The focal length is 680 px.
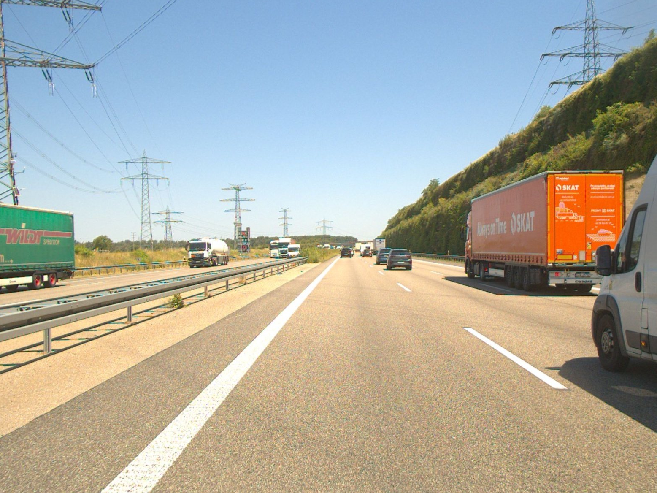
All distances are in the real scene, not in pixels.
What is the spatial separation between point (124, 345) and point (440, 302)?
35.6 ft

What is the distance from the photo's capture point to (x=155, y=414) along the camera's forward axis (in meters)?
6.41

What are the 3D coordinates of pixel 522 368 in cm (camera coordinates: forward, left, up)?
(865, -249, -150)

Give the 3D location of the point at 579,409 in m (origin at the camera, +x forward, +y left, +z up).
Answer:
(6.54, -2.45, -1.52)

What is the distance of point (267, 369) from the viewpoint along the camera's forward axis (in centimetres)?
881

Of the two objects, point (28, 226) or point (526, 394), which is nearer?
point (526, 394)

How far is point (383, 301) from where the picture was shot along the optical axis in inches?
784

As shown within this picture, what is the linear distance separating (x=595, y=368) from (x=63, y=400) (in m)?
6.35

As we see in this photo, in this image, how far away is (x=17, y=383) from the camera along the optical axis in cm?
805

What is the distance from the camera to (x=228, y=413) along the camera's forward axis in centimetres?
641

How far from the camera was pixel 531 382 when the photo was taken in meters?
7.81

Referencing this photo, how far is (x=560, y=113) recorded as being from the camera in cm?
7342

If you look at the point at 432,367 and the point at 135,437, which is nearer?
the point at 135,437

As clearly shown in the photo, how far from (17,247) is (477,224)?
2263 centimetres

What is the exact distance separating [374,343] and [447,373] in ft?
9.06

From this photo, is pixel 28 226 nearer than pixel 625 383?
No

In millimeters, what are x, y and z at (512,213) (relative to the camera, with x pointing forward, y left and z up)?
(27378, -7459, 1286)

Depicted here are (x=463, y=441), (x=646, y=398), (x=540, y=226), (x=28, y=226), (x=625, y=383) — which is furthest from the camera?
(x=28, y=226)

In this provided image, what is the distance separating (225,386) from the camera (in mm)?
7649

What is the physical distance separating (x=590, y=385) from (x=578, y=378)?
1.57ft

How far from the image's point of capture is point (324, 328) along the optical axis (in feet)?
43.5

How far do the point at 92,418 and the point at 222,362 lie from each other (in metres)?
3.07

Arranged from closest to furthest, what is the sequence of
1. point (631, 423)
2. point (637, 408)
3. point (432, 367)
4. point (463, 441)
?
point (463, 441), point (631, 423), point (637, 408), point (432, 367)
